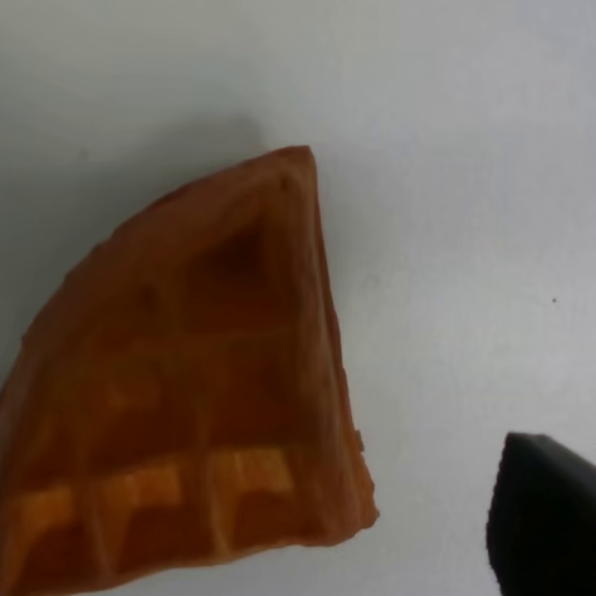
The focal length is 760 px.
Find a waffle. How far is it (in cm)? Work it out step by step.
Pixel: (172, 430)
Edge pixels: (125, 223), (187, 565)
Apparent size = sqrt((187 - 125)^2 + (565 - 223)^2) = 348 px
Actual size: about 6.7 cm
Distance = focal length * actual size / apparent size = 760 * 6.7 / 348 = 14.6 cm
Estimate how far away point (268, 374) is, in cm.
14.0
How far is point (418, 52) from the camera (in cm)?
15.7
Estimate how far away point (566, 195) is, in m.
0.164
